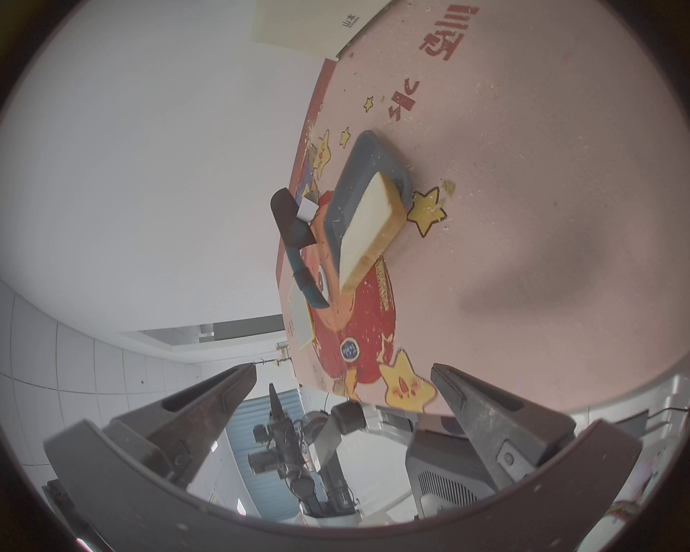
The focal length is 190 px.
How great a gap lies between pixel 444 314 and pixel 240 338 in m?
3.207

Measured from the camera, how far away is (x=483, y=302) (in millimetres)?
102

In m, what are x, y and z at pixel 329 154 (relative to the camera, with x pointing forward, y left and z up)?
(0.275, 0.024, 0.200)

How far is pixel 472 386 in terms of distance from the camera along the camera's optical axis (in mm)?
62

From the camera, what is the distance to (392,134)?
0.151 meters

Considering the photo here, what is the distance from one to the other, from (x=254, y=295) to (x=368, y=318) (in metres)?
1.178

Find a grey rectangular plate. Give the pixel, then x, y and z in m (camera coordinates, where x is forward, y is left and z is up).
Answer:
[353,180], at (0.213, -0.011, 0.115)

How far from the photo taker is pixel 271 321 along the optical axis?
2909 mm

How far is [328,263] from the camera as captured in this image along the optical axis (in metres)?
0.315

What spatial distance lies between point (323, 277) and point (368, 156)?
0.215 meters

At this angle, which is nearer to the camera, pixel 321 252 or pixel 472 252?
pixel 472 252

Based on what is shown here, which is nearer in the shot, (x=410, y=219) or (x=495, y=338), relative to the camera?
(x=495, y=338)

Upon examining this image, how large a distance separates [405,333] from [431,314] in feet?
0.124

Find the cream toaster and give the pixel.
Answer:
(316, 24)

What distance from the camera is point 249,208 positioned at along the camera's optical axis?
0.582 m

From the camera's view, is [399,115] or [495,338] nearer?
[495,338]

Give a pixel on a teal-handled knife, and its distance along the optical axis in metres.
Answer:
[300,244], 0.334 metres

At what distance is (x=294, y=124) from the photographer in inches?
15.18

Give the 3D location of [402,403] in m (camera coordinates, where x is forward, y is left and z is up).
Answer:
(0.173, -0.063, -0.139)

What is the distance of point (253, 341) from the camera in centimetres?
271.0
